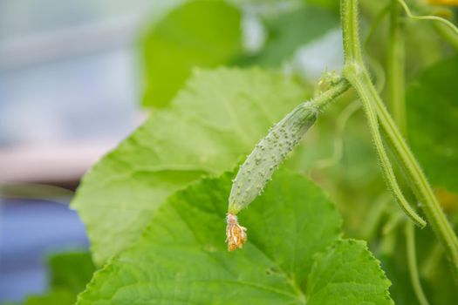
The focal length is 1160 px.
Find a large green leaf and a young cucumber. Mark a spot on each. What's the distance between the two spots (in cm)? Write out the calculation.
Large green leaf: pixel (179, 151), depth ≈ 63.0 cm
Young cucumber: pixel (270, 156), depth ≈ 49.0 cm
Difference across the image ≈ 4.4 cm
Depth difference = 63.0 − 49.0 = 14.0 cm
Total distance = √(difference across the image² + depth difference²) = √(4.4² + 14.0²) = 14.7 cm
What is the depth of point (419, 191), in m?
0.51
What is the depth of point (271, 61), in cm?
80.2
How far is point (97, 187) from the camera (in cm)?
61.8
